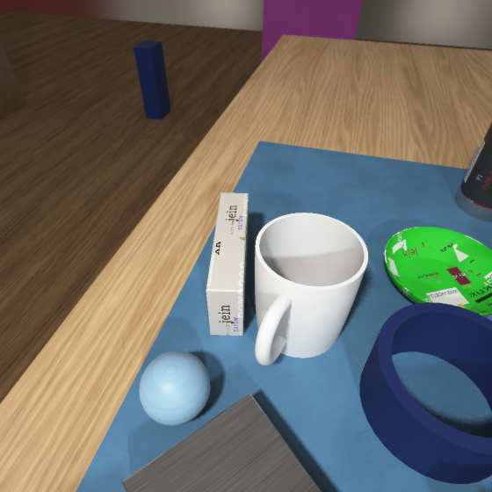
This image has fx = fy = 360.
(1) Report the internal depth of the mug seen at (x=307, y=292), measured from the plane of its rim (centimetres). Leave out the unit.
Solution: 7.7
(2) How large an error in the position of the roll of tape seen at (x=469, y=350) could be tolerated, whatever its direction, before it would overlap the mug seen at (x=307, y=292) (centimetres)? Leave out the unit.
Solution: 2.3
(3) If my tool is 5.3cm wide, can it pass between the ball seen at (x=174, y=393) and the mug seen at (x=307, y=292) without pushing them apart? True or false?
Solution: false
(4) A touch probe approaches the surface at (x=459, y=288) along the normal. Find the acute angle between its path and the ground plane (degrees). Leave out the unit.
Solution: 90
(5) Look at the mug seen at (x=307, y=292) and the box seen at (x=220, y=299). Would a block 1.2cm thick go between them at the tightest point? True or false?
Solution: false
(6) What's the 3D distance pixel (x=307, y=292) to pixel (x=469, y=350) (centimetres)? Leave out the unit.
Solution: 12.7
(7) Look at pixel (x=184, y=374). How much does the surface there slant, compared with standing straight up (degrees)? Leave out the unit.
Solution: 67
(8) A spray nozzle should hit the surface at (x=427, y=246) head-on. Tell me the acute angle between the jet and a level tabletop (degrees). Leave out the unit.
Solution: 45
